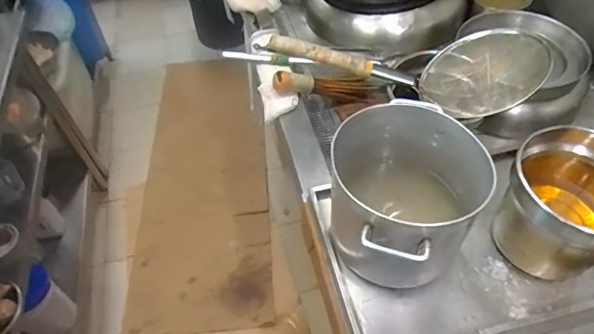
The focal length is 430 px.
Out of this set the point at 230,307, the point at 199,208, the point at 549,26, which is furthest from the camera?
the point at 199,208

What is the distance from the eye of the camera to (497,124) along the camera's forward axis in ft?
3.794

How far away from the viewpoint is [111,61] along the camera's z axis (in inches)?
83.03

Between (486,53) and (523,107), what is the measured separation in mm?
258

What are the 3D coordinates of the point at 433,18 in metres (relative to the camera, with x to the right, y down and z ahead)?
(0.424, -0.462, 1.337)

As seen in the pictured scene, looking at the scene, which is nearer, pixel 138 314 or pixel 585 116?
pixel 585 116

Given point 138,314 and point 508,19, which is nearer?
point 508,19

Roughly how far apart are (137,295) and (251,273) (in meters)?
0.435

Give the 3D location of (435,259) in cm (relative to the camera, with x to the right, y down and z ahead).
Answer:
(24.7, 16.5, 76.5)

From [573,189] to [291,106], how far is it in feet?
2.206

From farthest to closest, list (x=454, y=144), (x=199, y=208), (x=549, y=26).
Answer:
1. (x=199, y=208)
2. (x=549, y=26)
3. (x=454, y=144)

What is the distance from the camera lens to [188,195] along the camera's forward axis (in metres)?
1.845

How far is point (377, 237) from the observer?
681 millimetres

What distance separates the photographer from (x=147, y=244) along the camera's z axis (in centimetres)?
168.2

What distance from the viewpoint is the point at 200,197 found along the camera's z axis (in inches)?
72.35

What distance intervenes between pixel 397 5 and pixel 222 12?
3.407 feet

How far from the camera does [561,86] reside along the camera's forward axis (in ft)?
3.567

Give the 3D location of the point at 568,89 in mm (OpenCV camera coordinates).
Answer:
(690, -197, 1092)

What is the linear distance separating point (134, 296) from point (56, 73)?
0.852 meters

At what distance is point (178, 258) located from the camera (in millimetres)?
1674

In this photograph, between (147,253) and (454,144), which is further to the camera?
(147,253)

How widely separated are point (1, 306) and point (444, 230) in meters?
1.005

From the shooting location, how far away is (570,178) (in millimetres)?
800
